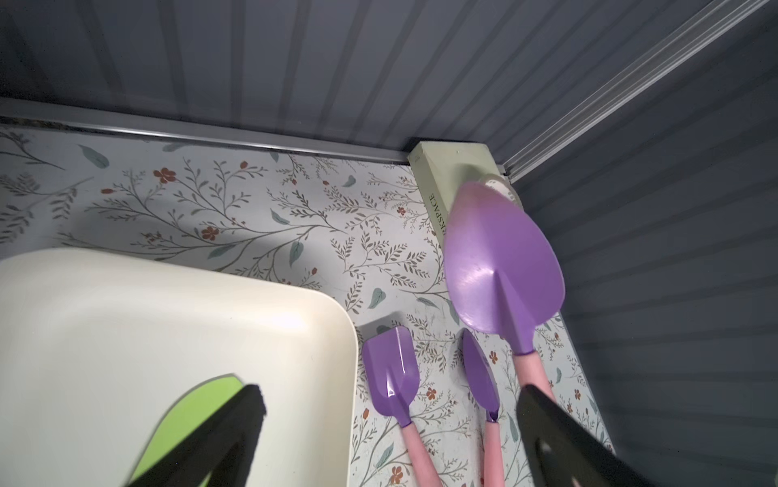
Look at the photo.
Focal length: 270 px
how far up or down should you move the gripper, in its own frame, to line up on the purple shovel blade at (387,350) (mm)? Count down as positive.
167

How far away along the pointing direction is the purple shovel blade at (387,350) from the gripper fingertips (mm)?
173

